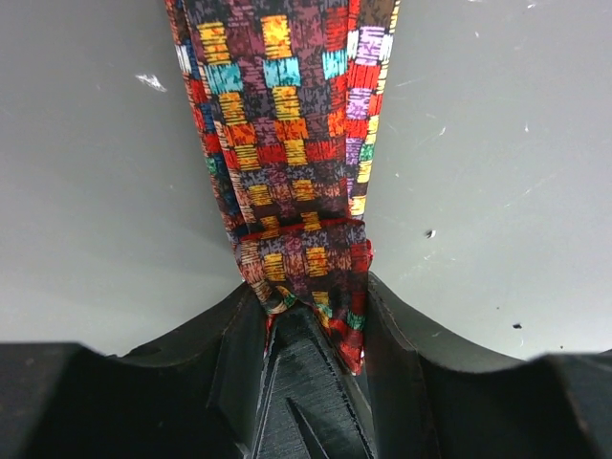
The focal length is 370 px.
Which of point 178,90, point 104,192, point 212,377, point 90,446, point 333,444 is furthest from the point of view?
point 333,444

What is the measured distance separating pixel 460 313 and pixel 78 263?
0.565ft

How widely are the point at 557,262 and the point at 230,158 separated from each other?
5.95 inches

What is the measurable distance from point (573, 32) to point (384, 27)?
5.1cm

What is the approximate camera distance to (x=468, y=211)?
13.5 cm

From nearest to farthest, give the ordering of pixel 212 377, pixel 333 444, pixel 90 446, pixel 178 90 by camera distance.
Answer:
pixel 90 446 < pixel 212 377 < pixel 178 90 < pixel 333 444

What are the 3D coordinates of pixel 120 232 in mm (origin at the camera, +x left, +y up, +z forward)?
(65, -1, 127)

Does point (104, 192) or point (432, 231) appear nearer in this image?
point (104, 192)

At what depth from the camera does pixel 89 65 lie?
8.6 cm

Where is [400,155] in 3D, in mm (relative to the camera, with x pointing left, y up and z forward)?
(-27, 23, 114)

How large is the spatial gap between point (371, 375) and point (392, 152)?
0.069 m

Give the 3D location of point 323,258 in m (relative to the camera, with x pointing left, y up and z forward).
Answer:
(-0.004, -0.008, 0.111)

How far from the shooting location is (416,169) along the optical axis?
119 mm

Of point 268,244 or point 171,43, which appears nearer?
point 171,43

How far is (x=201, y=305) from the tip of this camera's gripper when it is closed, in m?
0.053

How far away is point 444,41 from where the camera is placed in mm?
90

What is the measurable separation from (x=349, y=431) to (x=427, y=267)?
0.072 meters

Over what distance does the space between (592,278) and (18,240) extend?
24.0 centimetres

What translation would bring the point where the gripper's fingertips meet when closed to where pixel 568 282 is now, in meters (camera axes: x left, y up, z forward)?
(-0.123, -0.006, 0.029)

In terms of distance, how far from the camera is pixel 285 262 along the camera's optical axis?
0.111 meters

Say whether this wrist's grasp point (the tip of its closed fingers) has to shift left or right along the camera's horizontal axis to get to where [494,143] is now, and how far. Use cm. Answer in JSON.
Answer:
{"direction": "right", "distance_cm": 5.6}

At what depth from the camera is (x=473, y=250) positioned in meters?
0.152

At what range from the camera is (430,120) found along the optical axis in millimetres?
106

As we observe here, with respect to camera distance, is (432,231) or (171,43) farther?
(432,231)

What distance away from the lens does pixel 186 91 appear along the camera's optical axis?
0.093m

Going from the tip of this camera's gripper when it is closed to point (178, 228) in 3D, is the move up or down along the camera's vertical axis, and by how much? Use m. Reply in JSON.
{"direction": "up", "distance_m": 0.020}

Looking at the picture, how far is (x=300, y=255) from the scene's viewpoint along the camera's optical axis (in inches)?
4.34
